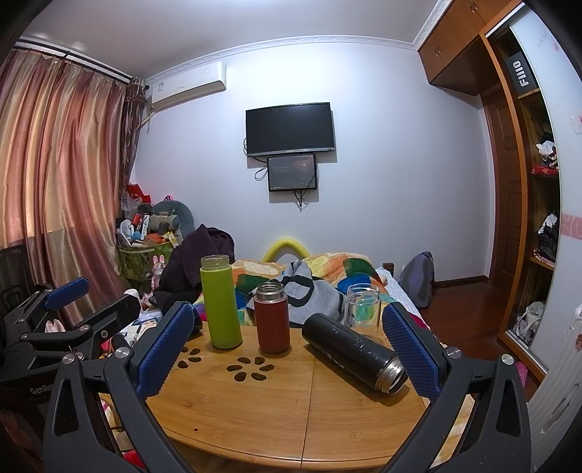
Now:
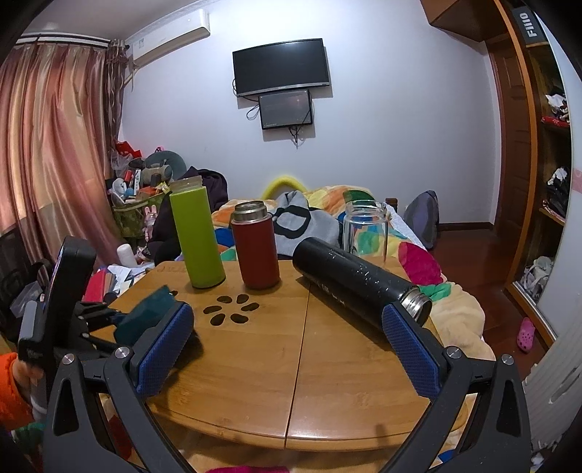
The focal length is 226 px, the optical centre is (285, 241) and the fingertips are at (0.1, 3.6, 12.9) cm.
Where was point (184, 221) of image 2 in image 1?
[211, 292]
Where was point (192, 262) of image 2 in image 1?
[215, 327]
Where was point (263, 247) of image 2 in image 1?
[279, 321]
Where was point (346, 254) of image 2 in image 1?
[346, 329]
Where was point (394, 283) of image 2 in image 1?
[381, 353]
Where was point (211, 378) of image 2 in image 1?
[239, 420]
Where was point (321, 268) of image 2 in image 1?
[325, 339]
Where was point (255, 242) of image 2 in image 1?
[273, 317]
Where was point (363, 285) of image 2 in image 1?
[358, 354]
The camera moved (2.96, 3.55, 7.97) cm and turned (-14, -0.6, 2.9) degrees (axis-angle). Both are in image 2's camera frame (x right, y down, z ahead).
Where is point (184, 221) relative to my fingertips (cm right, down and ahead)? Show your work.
Same point in image 1: (211, 292)
Lens distortion: too large to triangulate
Estimated depth ≈ 32.3 cm
Right of the camera ≈ -15.6 cm
Down from the camera ≈ -3.2 cm
From the fingertips = (right, down, depth) − fingertips = (-15.6, -3.2, 32.3) − (0.1, 3.6, 12.9) = (-15.7, -6.8, 19.4) cm
Would closing now pinch that exact spot? no
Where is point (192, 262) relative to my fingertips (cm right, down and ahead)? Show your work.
Same point in image 1: (215, 327)
Lens distortion: small
With the camera's turn undone = (215, 327) rotated by (14, 0.6, -2.9) degrees = (225, 271)
Parallax in x = 225 − 192 = 33 px
Pixels from centre = 225 − 285 = -60 px
Depth = (focal length × move right − pixels from centre × move ahead) ÷ parallax = (226 × 2.96 − (-60) × 7.97) ÷ 33 = (668.96 − (-478.2)) ÷ 33 = 1147.16 ÷ 33 = 34.8 cm
Right of the camera ≈ -15.3 cm
Down from the camera ≈ 3.5 cm
From the fingertips = (right, down, depth) − fingertips = (-15.3, 3.5, 34.8) − (0.1, 3.6, 12.9) = (-15.4, -0.1, 21.9) cm
Would closing now pinch that exact spot? no
